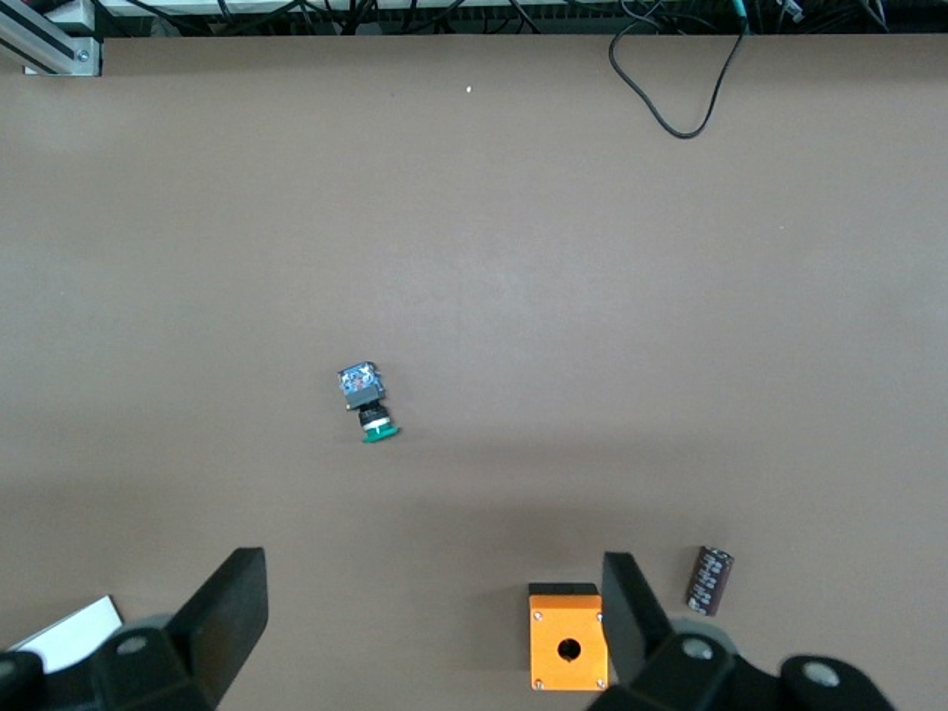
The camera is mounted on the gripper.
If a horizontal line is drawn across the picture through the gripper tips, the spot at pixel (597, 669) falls below it.
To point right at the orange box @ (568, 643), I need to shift 3.9 inches to the right and 10.1 inches down.
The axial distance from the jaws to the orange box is 13.9 inches.
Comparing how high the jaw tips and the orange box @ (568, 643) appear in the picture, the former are higher.
